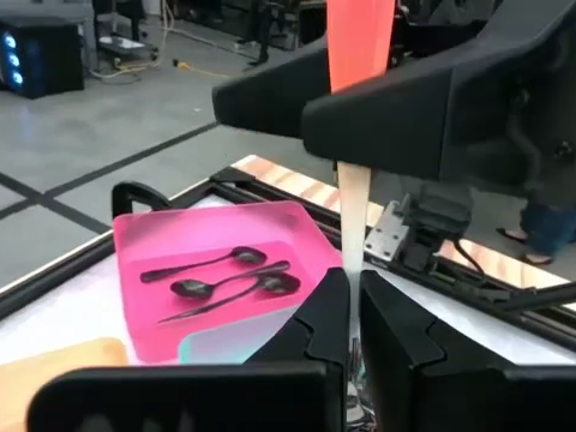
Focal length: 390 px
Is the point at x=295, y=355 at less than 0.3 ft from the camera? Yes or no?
yes
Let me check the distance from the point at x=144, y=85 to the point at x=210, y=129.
3.0 ft
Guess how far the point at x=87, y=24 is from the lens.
10.0 ft
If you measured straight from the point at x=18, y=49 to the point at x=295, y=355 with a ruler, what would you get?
10.6 ft
